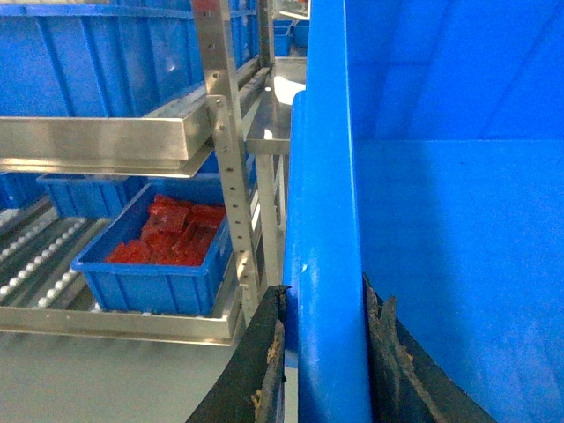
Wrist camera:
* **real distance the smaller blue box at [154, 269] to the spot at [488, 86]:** 79 cm
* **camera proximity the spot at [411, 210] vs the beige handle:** Not in this picture
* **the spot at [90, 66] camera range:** 52 cm
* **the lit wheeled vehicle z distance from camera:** Not in frame
